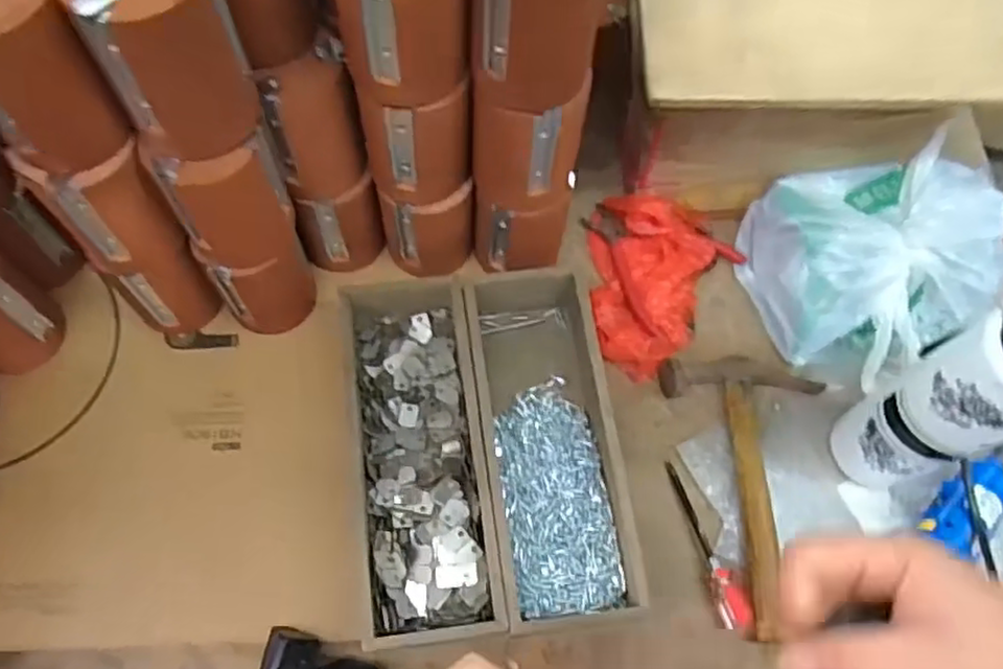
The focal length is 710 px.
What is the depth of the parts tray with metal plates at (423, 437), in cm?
56.9
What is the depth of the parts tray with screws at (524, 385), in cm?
57.5
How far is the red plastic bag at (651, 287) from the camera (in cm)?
65.1
